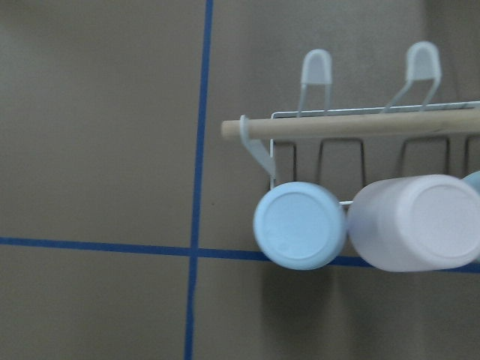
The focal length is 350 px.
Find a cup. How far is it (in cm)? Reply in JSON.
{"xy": [298, 219], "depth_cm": 22.6}
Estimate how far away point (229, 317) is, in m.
0.383
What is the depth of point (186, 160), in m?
0.424
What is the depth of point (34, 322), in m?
0.435
